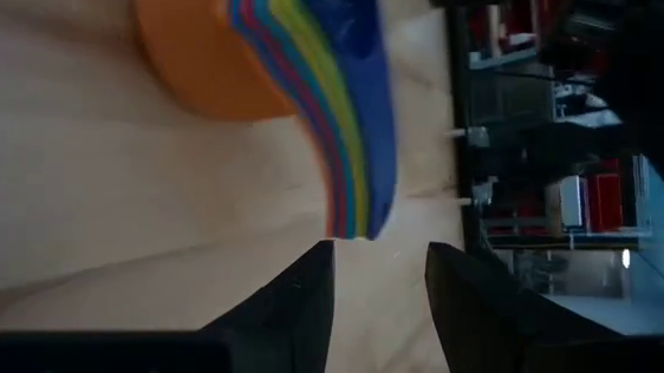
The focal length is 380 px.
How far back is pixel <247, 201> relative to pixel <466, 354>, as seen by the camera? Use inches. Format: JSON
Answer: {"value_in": 4.4}
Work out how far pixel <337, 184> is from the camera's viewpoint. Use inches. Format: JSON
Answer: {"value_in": 6.0}
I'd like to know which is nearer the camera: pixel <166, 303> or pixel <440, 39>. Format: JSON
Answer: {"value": "pixel <166, 303>"}
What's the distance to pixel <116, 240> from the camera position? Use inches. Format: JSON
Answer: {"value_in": 5.2}
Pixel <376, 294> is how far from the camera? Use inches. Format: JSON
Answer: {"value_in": 12.2}
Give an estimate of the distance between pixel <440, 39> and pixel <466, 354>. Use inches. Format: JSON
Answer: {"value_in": 21.7}
